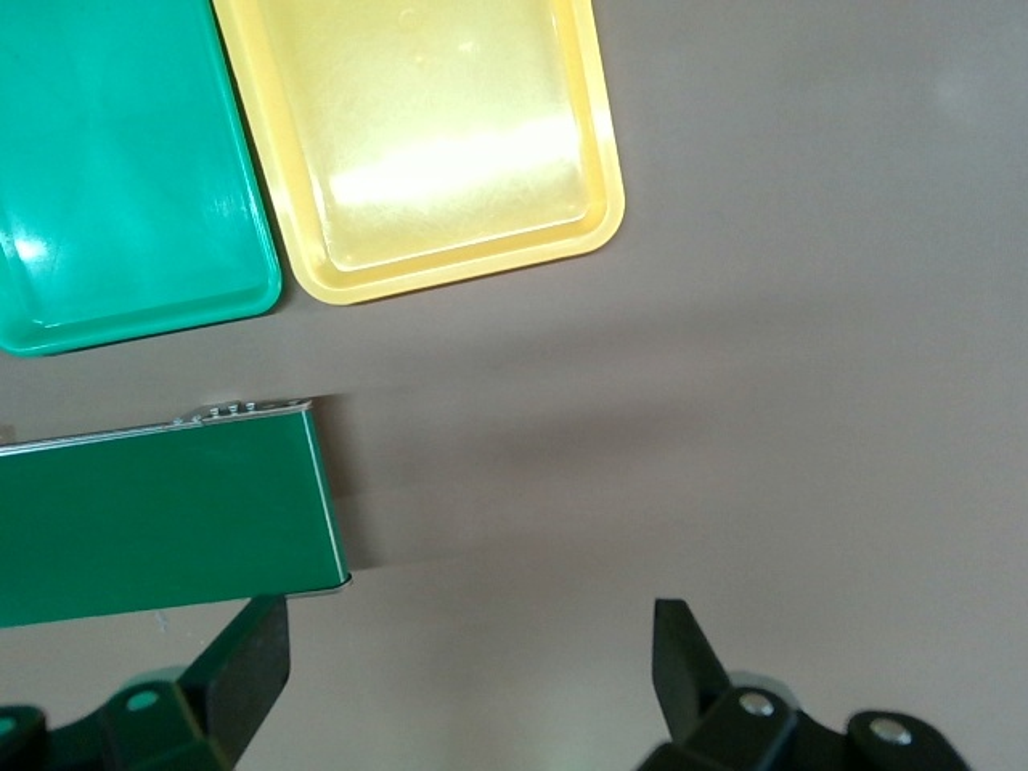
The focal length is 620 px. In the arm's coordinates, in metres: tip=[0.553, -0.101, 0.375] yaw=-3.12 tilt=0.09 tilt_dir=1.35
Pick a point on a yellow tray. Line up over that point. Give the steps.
Yellow tray: at (426, 146)
Going straight down, the gripper lands at: (510, 369)
Gap right in the image ≈ -0.063 m
Gap up in the image ≈ 0.179 m
Image right, in the arm's axes = (cos(yaw), sin(yaw)) = (cos(-3.12), sin(-3.12)) = (-1.000, -0.022)
Image up, in the arm's axes = (-sin(yaw), cos(yaw)) = (0.022, -1.000)
Move = gap right × image right + gap up × image up = -0.063 × (-1.000, -0.022) + 0.179 × (0.022, -1.000) = (0.067, -0.178) m
Target = tip + move = (0.553, -0.101) + (0.067, -0.178) = (0.620, -0.279) m
Distance to move = √(0.067² + (-0.178)²) = 0.190 m
Lined up to begin with (within 0.02 m)? 0.190 ≥ 0.02, so no
